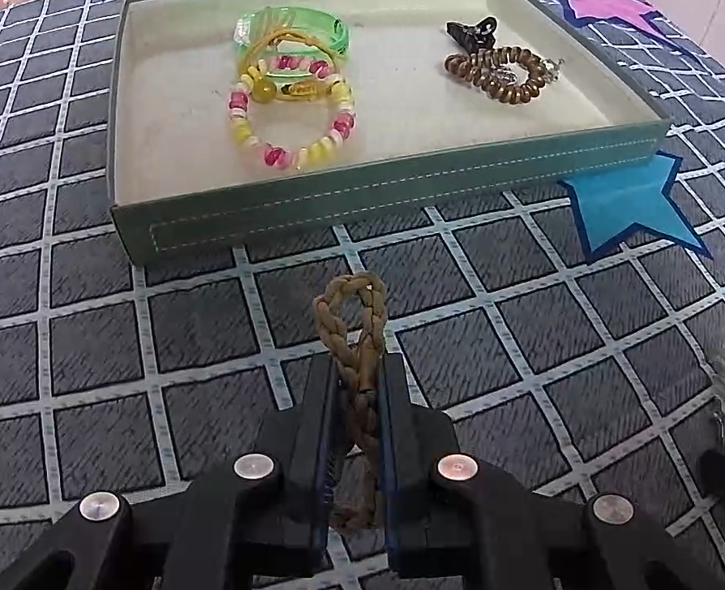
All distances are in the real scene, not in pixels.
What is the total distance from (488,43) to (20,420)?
1.099 feet

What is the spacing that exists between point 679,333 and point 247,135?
0.718ft

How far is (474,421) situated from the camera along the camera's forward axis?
0.167 m

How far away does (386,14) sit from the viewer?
328mm

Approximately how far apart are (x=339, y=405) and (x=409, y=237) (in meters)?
0.114

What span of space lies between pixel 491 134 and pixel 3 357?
0.258 meters

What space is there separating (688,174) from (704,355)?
139 millimetres

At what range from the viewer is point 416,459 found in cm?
8.7

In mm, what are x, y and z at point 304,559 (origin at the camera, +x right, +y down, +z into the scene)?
(-9, 42, 71)

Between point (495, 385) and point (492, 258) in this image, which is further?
point (492, 258)

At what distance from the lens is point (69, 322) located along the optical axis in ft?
0.564

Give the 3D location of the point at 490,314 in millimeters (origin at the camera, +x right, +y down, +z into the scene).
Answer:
(50, 8, 194)

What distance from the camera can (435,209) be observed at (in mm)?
223

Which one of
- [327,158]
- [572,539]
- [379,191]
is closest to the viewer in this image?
[572,539]

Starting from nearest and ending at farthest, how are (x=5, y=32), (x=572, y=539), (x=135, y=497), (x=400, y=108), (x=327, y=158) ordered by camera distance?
(x=572, y=539), (x=135, y=497), (x=327, y=158), (x=400, y=108), (x=5, y=32)

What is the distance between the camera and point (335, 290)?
147mm

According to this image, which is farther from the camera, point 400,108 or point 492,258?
point 400,108

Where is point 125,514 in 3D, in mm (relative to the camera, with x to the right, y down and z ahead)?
(-38, 37, 70)

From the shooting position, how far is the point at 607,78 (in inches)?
10.88

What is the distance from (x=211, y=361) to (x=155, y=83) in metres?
0.183

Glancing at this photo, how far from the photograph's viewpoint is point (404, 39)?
0.308m

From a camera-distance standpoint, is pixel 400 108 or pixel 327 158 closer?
pixel 327 158

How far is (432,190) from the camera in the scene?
0.211 meters
